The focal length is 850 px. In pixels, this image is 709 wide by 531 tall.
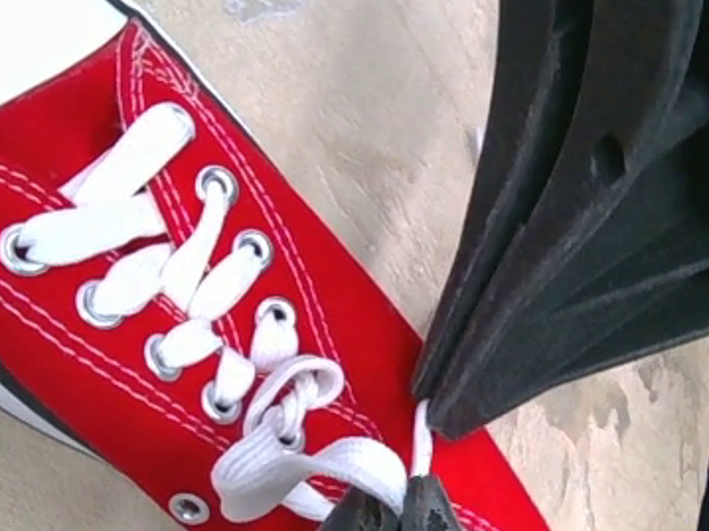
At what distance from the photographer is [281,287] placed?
0.197 metres

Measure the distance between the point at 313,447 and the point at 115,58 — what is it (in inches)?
3.63

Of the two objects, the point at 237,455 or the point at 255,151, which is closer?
the point at 237,455

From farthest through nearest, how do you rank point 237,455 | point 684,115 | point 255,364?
point 255,364 → point 237,455 → point 684,115

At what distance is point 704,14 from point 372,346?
0.349ft

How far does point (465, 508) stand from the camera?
19.4 centimetres

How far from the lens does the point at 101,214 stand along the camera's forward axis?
0.568 ft

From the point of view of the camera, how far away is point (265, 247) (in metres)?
0.196

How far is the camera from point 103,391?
16.4cm

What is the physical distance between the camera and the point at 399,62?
29.9 cm

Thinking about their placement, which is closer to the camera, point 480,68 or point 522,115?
point 522,115

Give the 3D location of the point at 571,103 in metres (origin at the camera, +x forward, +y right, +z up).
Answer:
(0.161, 0.041, 0.030)

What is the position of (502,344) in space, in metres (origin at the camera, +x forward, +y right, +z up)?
(0.179, 0.032, -0.017)

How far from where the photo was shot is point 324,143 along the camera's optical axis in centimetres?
26.9

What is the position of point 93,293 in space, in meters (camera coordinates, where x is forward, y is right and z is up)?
(0.166, -0.049, -0.006)

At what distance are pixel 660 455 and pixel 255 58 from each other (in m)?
0.207

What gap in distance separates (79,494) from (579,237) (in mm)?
126

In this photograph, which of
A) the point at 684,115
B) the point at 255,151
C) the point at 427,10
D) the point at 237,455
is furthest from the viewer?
the point at 427,10

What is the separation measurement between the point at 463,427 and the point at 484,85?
0.166 meters

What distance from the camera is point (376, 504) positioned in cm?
12.1

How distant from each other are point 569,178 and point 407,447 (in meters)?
0.076

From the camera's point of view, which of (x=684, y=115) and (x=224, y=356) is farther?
(x=224, y=356)

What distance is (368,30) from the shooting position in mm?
294
